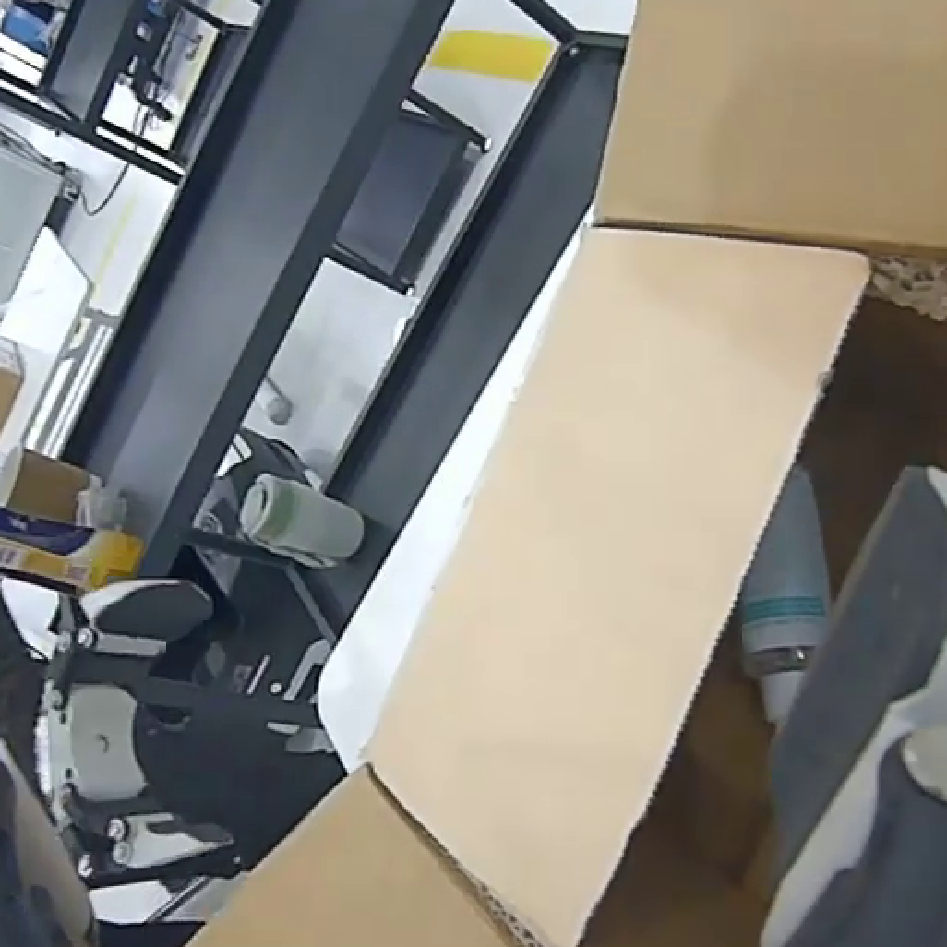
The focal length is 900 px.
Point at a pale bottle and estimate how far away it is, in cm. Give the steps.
Pixel: (792, 578)
Opposite edges: (766, 714), (806, 473)
Apparent span = √((806 − 766)² + (714 − 473)²) = 244 px
Physical span ≈ 10.2 cm
Depth = focal length × physical span / apparent span = 900 × 10.2 / 244 = 37.6 cm
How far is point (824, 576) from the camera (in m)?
0.37
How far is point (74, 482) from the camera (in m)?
0.82
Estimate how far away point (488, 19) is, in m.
1.88
